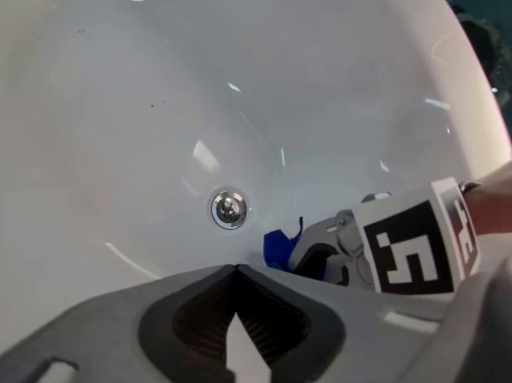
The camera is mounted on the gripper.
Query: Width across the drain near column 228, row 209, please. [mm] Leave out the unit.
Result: 76
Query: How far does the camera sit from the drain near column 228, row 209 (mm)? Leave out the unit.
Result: 356
